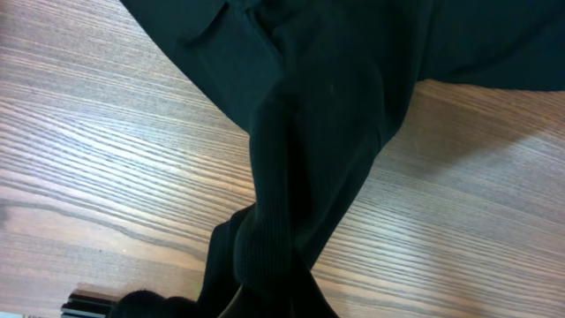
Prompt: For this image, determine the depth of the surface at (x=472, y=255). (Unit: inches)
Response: ~13.1 inches

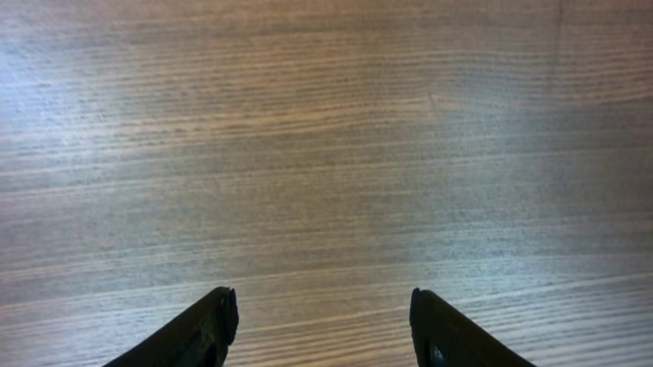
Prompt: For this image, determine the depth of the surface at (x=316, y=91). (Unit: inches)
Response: ~7.2 inches

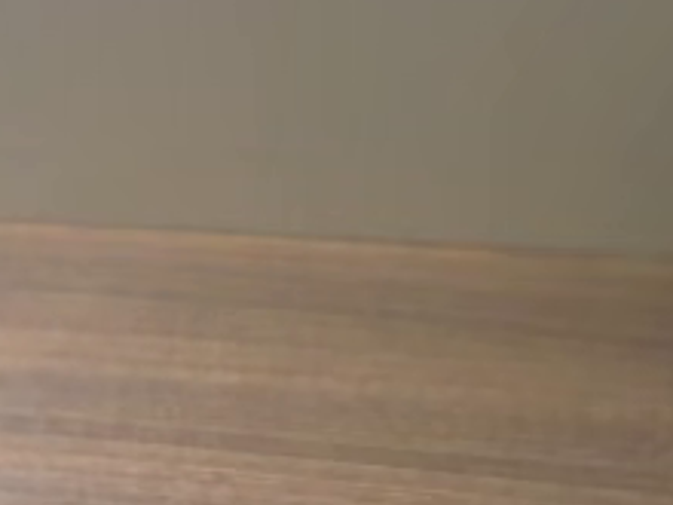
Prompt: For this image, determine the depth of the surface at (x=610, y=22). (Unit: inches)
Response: ~22.0 inches

